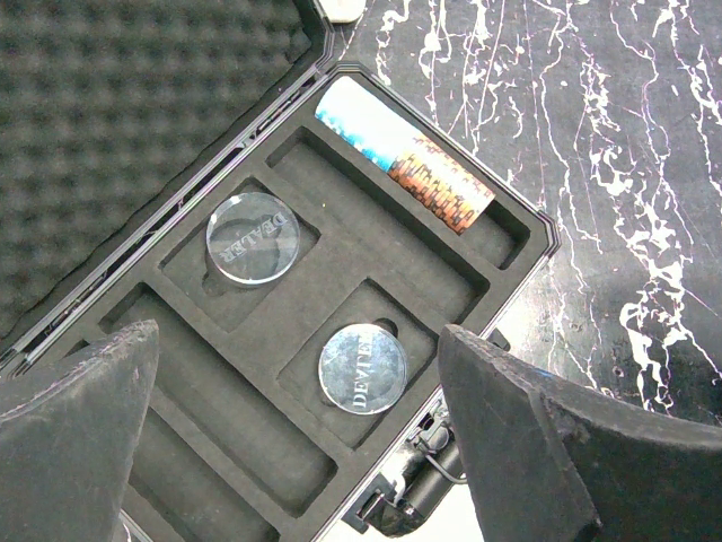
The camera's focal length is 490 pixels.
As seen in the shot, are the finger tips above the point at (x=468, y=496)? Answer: yes
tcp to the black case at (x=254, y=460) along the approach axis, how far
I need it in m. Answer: 0.027 meters
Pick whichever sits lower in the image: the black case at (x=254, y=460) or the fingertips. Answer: the black case at (x=254, y=460)
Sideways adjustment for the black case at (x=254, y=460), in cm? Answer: left: 2.9 centimeters
